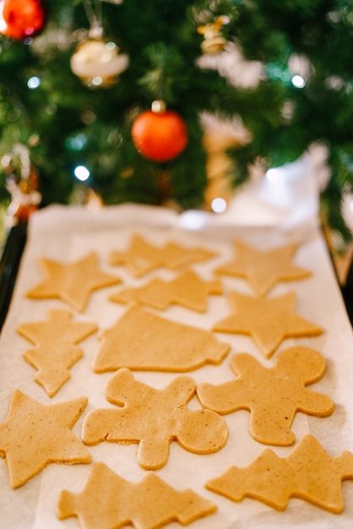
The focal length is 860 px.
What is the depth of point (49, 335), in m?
0.910
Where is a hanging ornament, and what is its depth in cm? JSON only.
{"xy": [159, 133], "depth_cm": 96.4}
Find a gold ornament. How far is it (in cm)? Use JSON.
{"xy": [98, 62], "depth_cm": 92.2}
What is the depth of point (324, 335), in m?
0.909
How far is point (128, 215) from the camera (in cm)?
110.5
